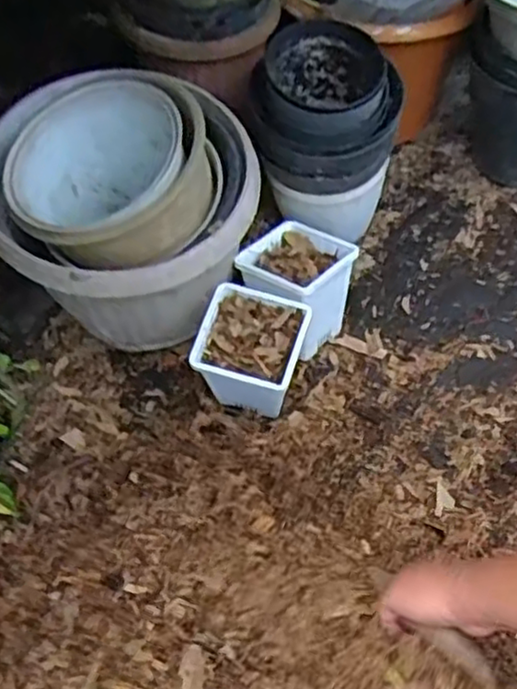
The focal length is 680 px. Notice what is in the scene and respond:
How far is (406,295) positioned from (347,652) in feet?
1.691

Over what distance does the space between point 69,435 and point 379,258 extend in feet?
1.521

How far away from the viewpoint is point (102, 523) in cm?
66.5

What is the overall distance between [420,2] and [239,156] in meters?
0.325

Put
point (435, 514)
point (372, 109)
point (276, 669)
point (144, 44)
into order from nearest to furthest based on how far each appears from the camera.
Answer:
point (276, 669)
point (435, 514)
point (372, 109)
point (144, 44)

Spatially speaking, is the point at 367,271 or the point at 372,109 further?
the point at 367,271

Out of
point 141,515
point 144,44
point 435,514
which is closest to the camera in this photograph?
point 141,515

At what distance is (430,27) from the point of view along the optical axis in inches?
33.66

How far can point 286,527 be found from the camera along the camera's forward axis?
0.624m

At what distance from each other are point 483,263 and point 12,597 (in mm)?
704

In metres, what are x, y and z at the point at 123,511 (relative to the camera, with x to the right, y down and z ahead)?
(-0.131, 0.166, 0.663)

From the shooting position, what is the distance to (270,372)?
75.1 cm

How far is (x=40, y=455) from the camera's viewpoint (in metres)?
0.790

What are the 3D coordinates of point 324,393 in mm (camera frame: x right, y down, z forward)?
(82, 63, 839)

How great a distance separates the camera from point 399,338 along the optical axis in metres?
0.883

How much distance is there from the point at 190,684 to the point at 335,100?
690 mm

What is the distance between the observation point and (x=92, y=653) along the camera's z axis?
566mm

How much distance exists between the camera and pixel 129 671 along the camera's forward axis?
0.548m

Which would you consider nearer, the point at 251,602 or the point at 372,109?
the point at 251,602

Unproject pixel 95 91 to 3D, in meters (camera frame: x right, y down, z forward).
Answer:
(-0.159, -0.244, 0.766)

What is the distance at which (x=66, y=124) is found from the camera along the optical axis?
2.589 ft

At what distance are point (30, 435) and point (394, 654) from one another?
1.586ft

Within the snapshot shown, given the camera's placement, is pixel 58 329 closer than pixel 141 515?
No
